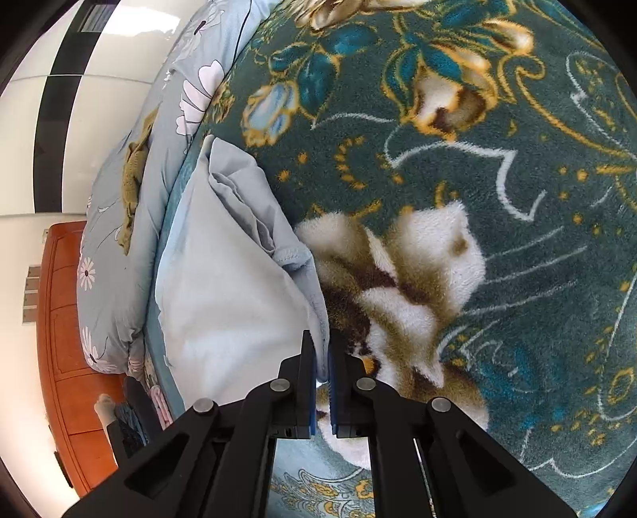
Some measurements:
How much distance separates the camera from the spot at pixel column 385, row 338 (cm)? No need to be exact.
11
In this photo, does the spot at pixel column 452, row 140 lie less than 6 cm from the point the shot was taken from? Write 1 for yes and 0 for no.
0
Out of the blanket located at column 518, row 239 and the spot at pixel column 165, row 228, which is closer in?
blanket located at column 518, row 239
